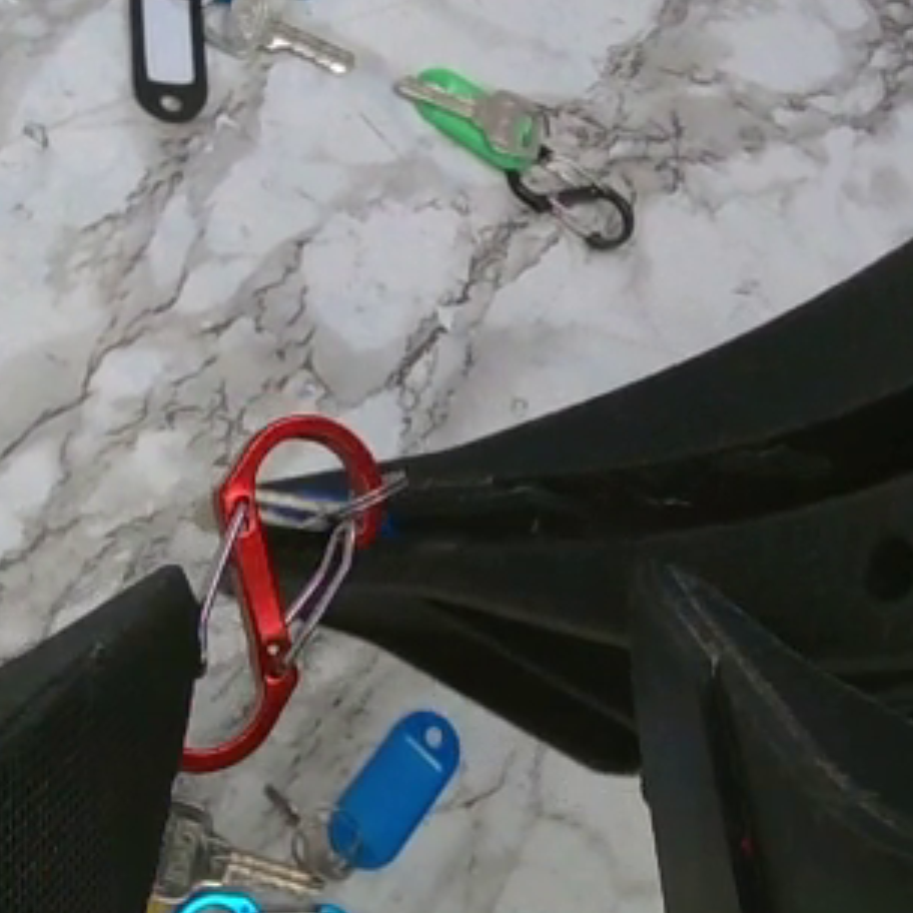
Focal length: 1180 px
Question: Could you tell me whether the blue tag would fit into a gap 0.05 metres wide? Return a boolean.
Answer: True

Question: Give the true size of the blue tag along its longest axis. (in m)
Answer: Around 0.046 metres.

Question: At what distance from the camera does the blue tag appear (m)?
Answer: Around 0.323 metres.

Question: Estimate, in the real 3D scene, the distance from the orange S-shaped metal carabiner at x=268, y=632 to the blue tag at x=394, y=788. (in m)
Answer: Around 0.182 metres.

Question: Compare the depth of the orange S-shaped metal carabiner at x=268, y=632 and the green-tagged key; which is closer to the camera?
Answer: The orange S-shaped metal carabiner.

